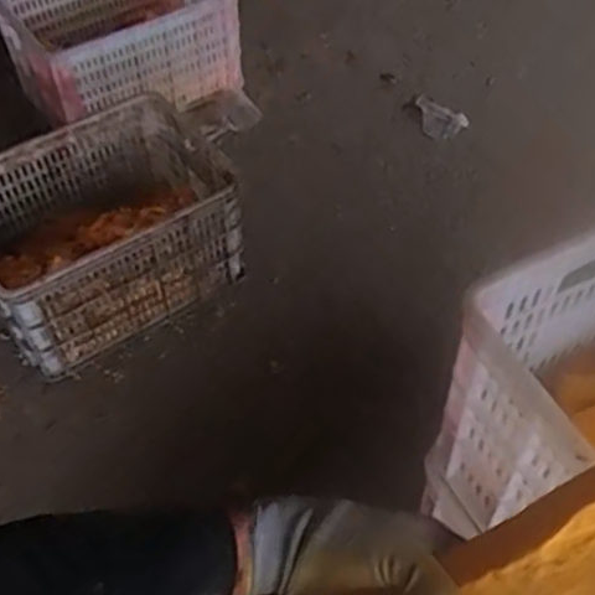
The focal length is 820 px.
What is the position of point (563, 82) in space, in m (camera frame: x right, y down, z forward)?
(0.682, -0.548, 2.124)

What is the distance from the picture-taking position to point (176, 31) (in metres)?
1.94

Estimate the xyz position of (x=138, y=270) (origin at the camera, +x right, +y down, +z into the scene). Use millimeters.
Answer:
(-288, -46, 1526)

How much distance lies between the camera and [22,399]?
5.202 ft

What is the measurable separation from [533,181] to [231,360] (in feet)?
2.76

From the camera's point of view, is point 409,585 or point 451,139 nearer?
point 409,585

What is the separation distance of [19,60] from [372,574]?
179.9 cm

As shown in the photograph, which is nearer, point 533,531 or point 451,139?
point 533,531

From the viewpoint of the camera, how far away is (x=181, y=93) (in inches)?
81.38

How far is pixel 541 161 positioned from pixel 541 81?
25.9cm

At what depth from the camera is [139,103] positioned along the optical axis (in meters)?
1.72

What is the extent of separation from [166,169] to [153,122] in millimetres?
129

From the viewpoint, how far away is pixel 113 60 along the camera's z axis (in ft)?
6.19

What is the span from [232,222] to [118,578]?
3.955 feet

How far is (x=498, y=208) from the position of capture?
6.448 feet

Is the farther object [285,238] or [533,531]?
[285,238]

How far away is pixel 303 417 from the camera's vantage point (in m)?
1.91

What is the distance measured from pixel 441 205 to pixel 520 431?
1265 mm

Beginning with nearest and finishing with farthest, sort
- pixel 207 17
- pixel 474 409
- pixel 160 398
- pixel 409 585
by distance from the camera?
pixel 409 585 < pixel 474 409 < pixel 160 398 < pixel 207 17

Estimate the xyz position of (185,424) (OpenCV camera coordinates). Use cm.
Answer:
(-24.7, 28.2, 182.2)

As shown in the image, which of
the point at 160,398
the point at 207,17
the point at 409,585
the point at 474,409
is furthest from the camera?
the point at 207,17

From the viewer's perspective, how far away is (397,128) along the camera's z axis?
206.8cm

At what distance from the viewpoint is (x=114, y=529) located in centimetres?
45.2
